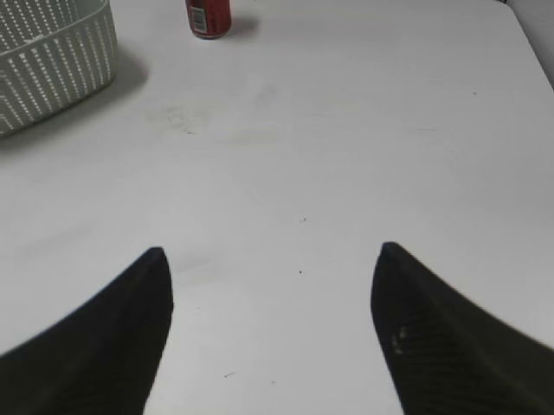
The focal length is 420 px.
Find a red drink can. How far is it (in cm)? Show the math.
Position in the image: (209, 15)
Opposite edges: (189, 19), (230, 19)
Size in the image = 230 - 189 = 41 px
True size ≈ 5.4 cm
Distance from the camera = focal length * true size / size in the image = 420 * 5.4 / 41 = 55.3 cm
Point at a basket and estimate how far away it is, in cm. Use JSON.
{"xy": [58, 43], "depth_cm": 42.2}
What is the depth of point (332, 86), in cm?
50.7
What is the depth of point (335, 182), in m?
0.416
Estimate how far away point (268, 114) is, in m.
0.477
